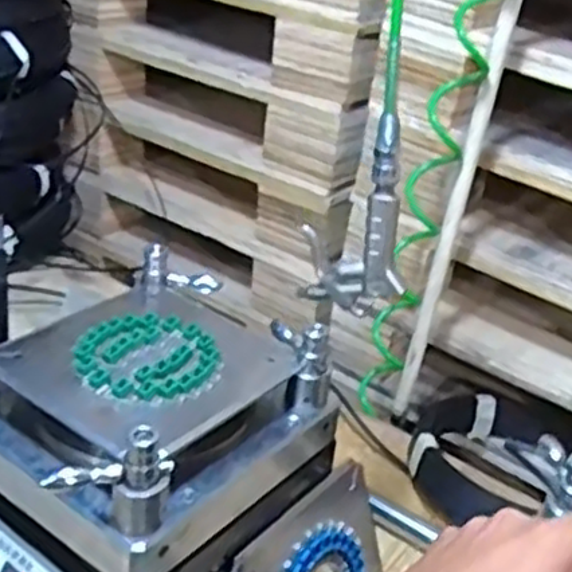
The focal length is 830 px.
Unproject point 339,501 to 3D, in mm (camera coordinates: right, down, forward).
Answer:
(46, 182, 719)

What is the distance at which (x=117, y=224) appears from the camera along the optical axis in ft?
4.947

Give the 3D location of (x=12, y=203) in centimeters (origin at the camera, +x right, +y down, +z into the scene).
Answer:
(-38.8, -11.9, 122.5)

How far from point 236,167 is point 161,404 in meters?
0.667

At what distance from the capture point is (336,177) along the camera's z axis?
1127 millimetres

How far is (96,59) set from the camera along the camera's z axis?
1365 millimetres

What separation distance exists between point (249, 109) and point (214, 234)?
0.228m

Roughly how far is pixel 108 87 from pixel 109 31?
0.093 meters

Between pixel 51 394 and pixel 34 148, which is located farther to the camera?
pixel 34 148

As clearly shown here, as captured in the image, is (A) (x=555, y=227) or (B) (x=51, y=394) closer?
(B) (x=51, y=394)

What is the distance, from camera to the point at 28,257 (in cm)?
136.8

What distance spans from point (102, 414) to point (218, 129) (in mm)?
755

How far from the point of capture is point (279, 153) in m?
1.170

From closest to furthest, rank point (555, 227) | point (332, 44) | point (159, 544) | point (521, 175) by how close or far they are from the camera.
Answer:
point (159, 544)
point (521, 175)
point (332, 44)
point (555, 227)

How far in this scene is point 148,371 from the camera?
0.617 m

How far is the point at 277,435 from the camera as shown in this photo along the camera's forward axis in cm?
63.6

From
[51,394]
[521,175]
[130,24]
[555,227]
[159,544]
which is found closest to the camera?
[159,544]

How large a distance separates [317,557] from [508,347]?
0.468 metres

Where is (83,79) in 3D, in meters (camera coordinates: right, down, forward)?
(-0.318, -0.326, 1.333)

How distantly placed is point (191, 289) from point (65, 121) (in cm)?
67.3

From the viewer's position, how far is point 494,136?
3.227 feet

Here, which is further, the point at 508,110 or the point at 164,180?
the point at 164,180

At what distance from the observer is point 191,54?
1.216m
